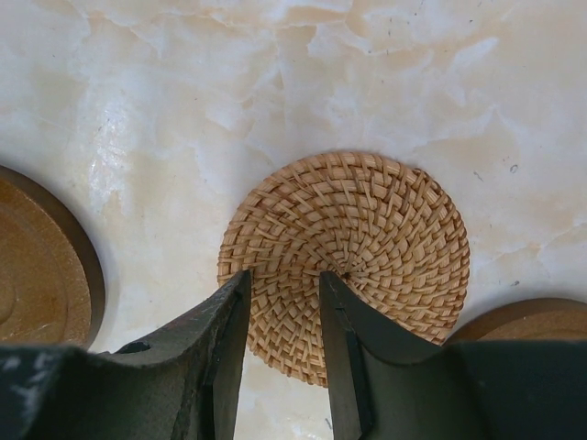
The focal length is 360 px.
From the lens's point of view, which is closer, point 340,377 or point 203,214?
point 340,377

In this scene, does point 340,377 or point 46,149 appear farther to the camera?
point 46,149

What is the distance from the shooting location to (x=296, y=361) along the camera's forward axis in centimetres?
16.1

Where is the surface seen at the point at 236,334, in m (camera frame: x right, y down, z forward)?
(-0.017, 0.033, 0.107)

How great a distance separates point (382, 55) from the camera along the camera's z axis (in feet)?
0.44

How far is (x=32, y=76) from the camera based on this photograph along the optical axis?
13.7 cm

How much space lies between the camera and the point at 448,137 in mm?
141

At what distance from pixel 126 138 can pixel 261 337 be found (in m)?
0.10

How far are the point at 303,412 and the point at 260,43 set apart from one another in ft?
0.55

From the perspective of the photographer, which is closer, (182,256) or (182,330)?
(182,330)

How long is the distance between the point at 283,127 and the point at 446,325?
110 mm

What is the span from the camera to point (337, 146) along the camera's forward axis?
142 millimetres

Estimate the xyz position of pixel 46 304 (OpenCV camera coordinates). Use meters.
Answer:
(-0.106, 0.035, 0.153)

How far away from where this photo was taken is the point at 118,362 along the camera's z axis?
4.1cm

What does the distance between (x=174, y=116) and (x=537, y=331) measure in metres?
0.17

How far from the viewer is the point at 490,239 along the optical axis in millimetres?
152

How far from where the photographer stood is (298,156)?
0.471 feet
